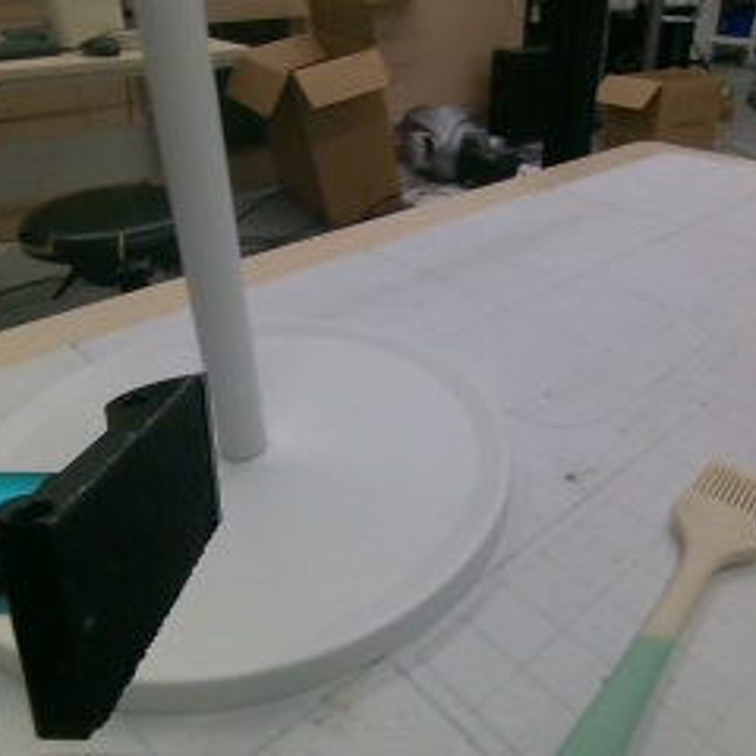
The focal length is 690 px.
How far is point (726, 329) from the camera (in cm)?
37.4
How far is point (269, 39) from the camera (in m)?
2.429
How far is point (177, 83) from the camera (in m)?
0.196
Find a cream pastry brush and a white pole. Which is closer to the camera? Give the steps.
Cream pastry brush: at (716, 527), depth ≈ 23.9 cm
White pole: at (196, 165), depth ≈ 20.8 cm
Depths: 20.8 < 23.9
Answer: white pole
